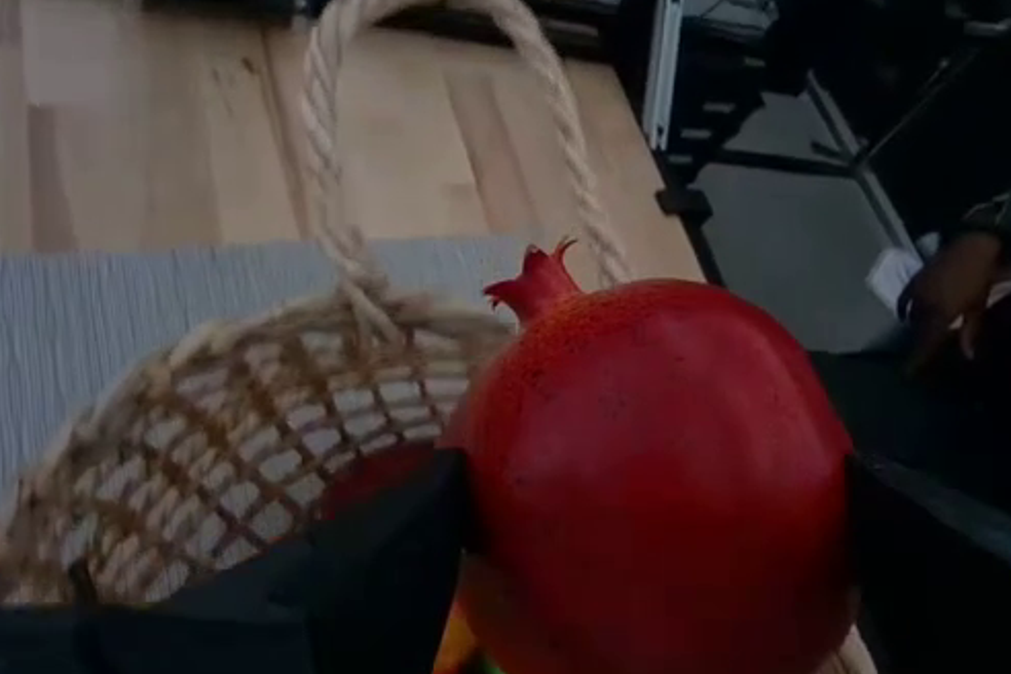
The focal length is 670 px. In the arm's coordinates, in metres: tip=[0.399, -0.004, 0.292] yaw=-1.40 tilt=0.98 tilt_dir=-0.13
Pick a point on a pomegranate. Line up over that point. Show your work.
Pomegranate: at (648, 498)
Where the gripper would land: (664, 486)
Offset right in the image ≈ -0.010 m
Offset up in the image ≈ -0.008 m
Image right, in the arm's axes = (cos(yaw), sin(yaw)) = (cos(-1.40), sin(-1.40)) = (0.170, -0.985)
Image up, in the arm's axes = (-sin(yaw), cos(yaw)) = (0.985, 0.170)
Move = offset right × image right + offset up × image up = -0.010 × (0.170, -0.985) + (-0.008) × (0.985, 0.170) = (-0.010, 0.008) m
Goal = tip + move = (0.399, -0.004) + (-0.010, 0.008) = (0.389, 0.004) m
Distance to move = √((-0.010)² + 0.008²) = 0.013 m
Lined up already (within 0.02 m)? 0.013 < 0.02, so yes
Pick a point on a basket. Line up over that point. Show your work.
Basket: at (185, 438)
Where the gripper would land: (664, 486)
Offset right in the image ≈ -0.110 m
Offset up in the image ≈ 0.075 m
Image right, in the arm's axes = (cos(yaw), sin(yaw)) = (cos(-1.40), sin(-1.40)) = (0.170, -0.985)
Image up, in the arm's axes = (-sin(yaw), cos(yaw)) = (0.985, 0.170)
Move = offset right × image right + offset up × image up = -0.110 × (0.170, -0.985) + 0.075 × (0.985, 0.170) = (0.055, 0.121) m
Goal = tip + move = (0.399, -0.004) + (0.055, 0.121) = (0.454, 0.117) m
Distance to move = √(0.055² + 0.121²) = 0.133 m
Lined up already (within 0.02 m)? 0.133 ≥ 0.02, so no
